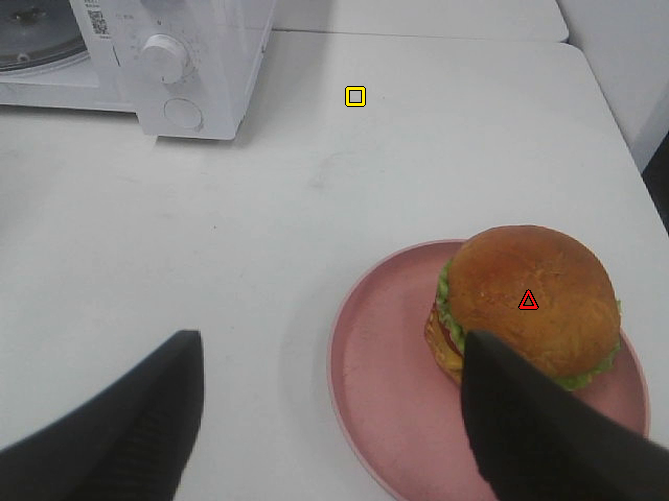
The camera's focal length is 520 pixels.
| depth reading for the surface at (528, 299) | 0.288 m |
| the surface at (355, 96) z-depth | 0.593 m |
